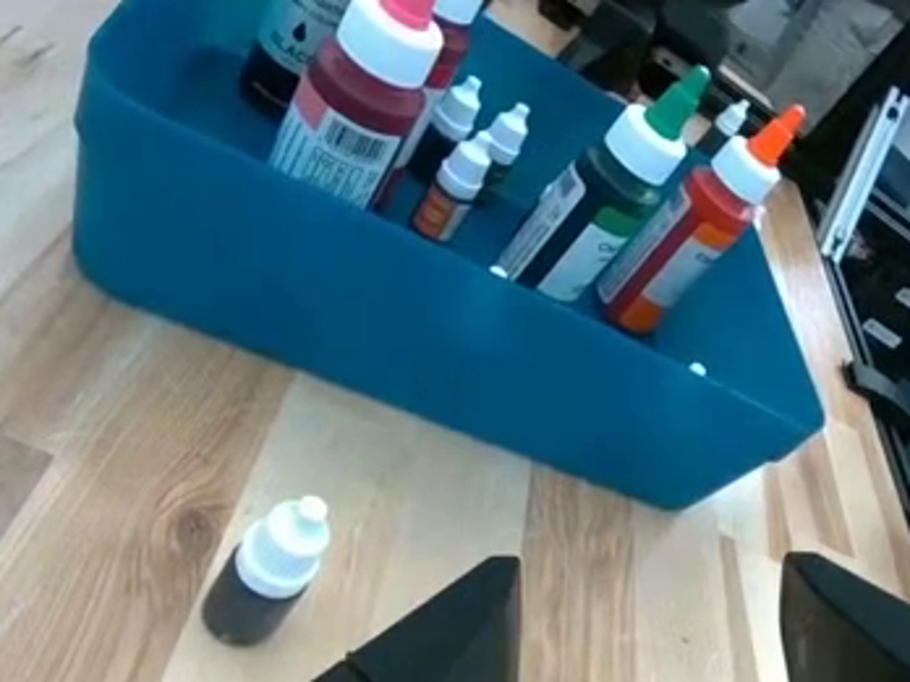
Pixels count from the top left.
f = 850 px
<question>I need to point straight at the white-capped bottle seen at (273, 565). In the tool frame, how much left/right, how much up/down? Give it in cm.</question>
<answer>Left by 7.9 cm / down by 3.3 cm.</answer>
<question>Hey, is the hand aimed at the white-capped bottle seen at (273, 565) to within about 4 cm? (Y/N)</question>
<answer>N.</answer>
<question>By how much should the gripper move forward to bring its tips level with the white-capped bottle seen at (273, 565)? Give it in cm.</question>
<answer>Around 7.2 cm.</answer>
